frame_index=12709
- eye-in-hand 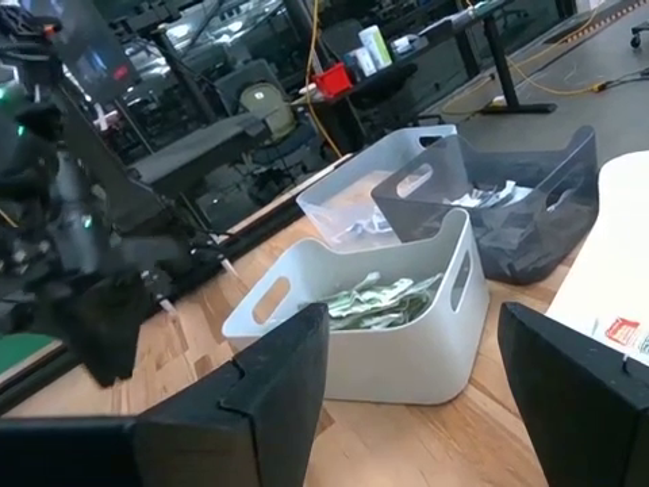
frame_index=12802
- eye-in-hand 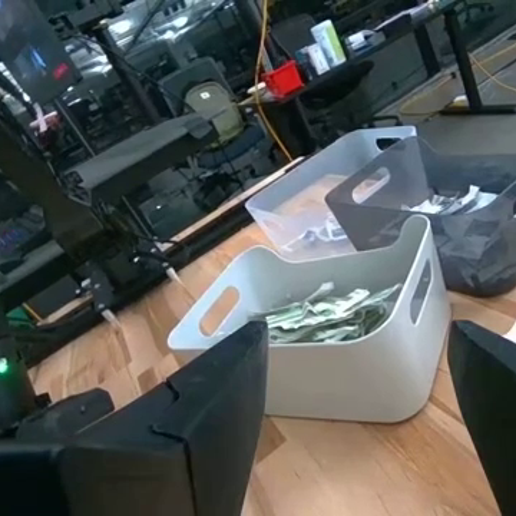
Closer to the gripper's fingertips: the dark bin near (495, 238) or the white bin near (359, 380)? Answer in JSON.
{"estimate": "white bin"}
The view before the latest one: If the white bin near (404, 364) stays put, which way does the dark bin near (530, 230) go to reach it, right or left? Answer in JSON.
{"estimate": "left"}
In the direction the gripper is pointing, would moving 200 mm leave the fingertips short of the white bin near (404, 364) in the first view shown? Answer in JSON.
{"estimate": false}
